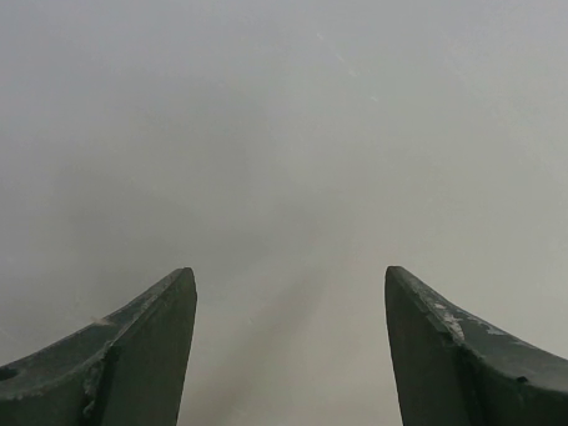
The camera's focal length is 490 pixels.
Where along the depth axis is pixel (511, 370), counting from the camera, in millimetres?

72

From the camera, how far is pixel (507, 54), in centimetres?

14.2

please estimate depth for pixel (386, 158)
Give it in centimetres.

16.7

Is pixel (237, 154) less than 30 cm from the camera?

Yes.

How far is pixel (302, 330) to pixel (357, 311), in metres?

0.028

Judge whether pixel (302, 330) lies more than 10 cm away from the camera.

Yes.

